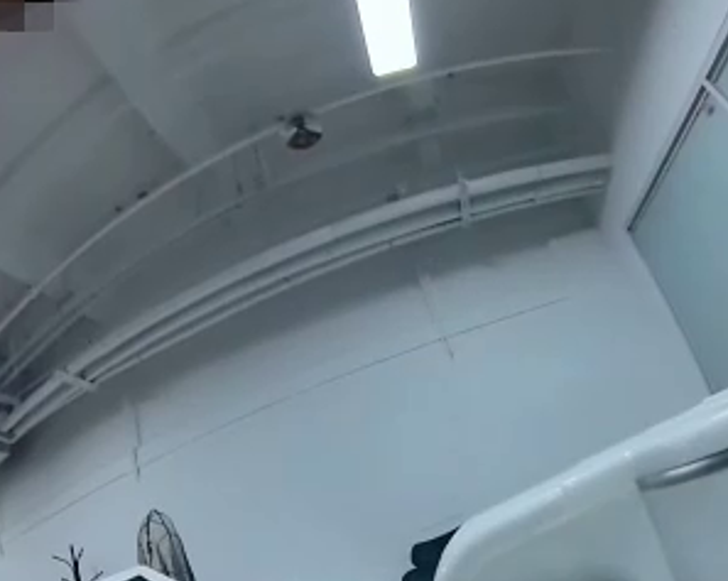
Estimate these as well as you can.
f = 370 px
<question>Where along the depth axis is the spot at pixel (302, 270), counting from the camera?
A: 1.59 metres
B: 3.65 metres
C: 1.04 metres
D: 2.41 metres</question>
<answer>D: 2.41 metres</answer>
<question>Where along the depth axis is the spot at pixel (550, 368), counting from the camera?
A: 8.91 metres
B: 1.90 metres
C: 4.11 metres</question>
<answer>B: 1.90 metres</answer>
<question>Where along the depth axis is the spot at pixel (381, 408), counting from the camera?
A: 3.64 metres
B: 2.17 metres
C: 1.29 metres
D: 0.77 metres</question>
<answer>B: 2.17 metres</answer>
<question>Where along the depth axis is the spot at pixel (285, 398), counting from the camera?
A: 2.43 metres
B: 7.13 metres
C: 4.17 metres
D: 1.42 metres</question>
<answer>A: 2.43 metres</answer>
